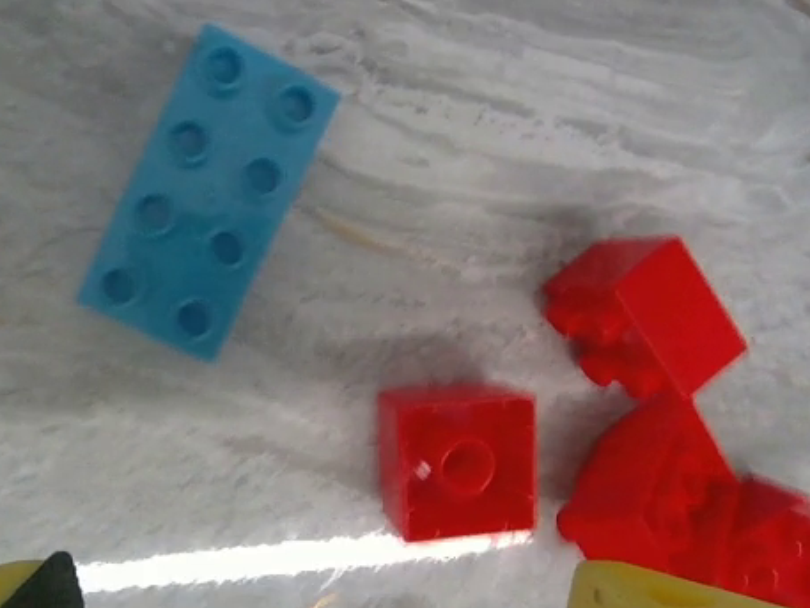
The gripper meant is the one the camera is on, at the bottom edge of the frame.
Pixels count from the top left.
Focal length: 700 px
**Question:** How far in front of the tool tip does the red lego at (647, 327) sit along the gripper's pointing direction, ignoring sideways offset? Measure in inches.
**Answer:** About 2.6 inches

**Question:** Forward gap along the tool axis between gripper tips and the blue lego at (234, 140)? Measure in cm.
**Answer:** About 7.8 centimeters

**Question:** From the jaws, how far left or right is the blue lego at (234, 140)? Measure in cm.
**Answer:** Left 1.7 centimeters

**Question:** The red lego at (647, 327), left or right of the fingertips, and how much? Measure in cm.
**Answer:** Right 7.0 centimeters

